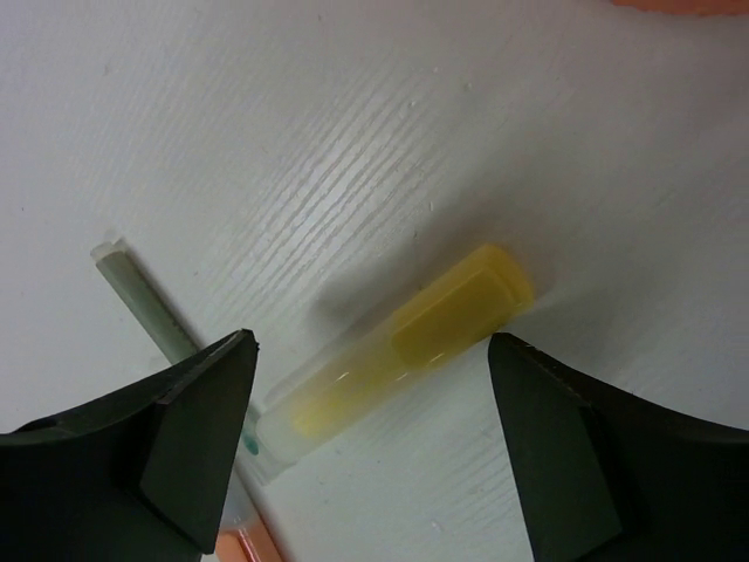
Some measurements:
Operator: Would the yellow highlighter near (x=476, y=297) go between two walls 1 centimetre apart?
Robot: No.
